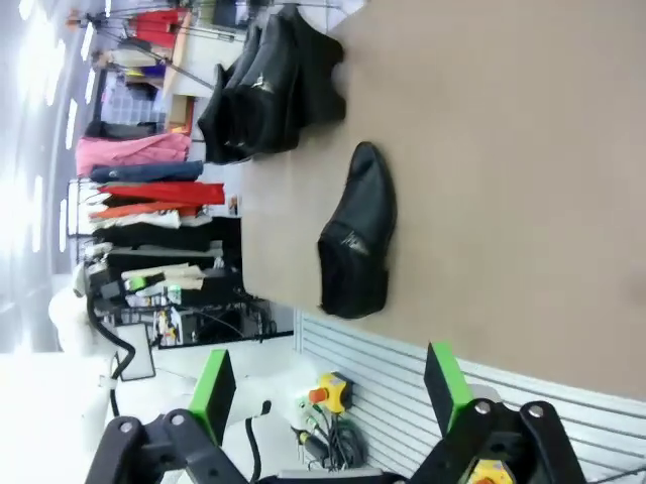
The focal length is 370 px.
(1) Figure out the depth difference between point (x=207, y=200) and the closer point (x=630, y=147)
Use a full sentence.
Solution: The difference in camera distance, point (x=207, y=200) minus point (x=630, y=147), is 1864 millimeters.
(2) Find the distance between point (x=552, y=153) and point (x=347, y=435). Tell me briefly.
Solution: The straight-line distance between point (x=552, y=153) and point (x=347, y=435) is 814 millimeters.
(3) What depth does the camera see point (x=347, y=435) at? Tell me briefly.
Solution: In camera coordinates, point (x=347, y=435) has a depth of 866 millimeters.
(4) whats closer to the camera point (x=265, y=233) or point (x=12, y=197)
Use a full sentence.
Solution: When point (x=265, y=233) and point (x=12, y=197) are compared by distance to the camera, the closer is point (x=265, y=233).
(5) How far is point (x=12, y=197) away from point (x=265, y=233)? Use a full sentence.
Solution: A straight line from point (x=12, y=197) to point (x=265, y=233) would be 4288 millimeters long.
(6) Ranking point (x=552, y=153) and point (x=586, y=417) by distance from the camera, which comes out farther? Use a full sentence.
Solution: Comparing point (x=586, y=417) and point (x=552, y=153), the more distant object is point (x=586, y=417).
(7) how far is it point (x=586, y=417) to point (x=207, y=200)
Tell me briefly.
Solution: The straight-line distance between point (x=586, y=417) and point (x=207, y=200) is 2111 millimeters.
